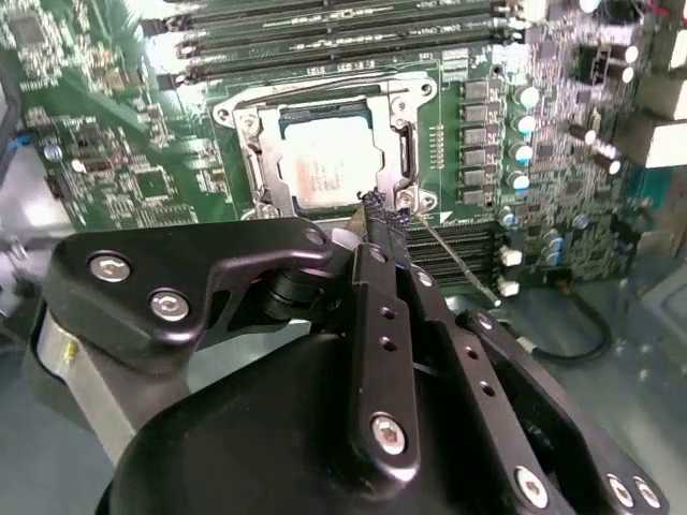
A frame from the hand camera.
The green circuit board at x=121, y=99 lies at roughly 19.4 cm from the camera.
